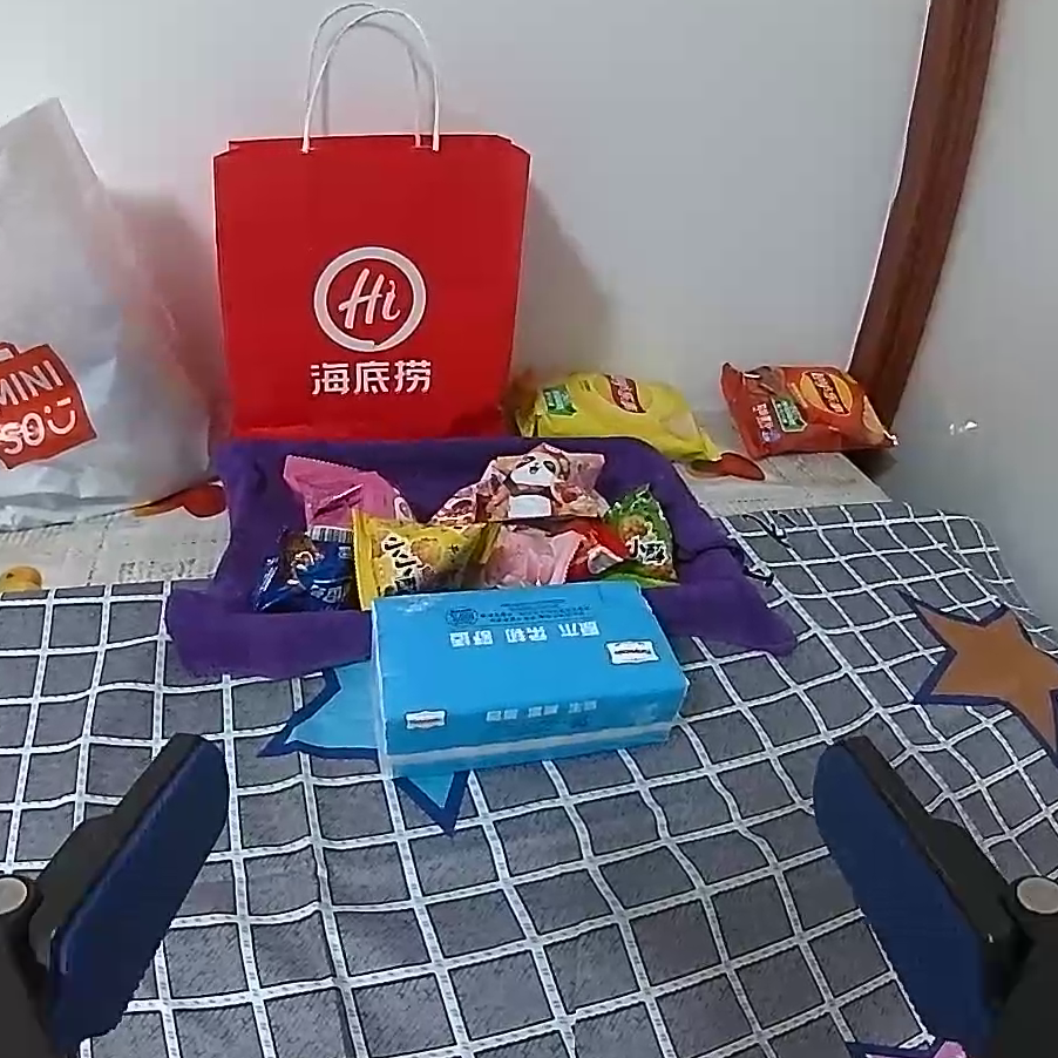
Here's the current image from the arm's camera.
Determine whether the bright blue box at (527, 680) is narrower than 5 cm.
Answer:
no
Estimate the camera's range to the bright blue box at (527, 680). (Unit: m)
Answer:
Maybe 0.348 m.
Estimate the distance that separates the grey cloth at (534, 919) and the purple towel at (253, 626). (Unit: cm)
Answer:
I get 21.9 cm.
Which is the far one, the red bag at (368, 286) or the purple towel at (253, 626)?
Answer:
That would be the red bag.
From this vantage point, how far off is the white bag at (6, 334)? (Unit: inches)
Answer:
The camera is 15.5 in from the white bag at (6, 334).
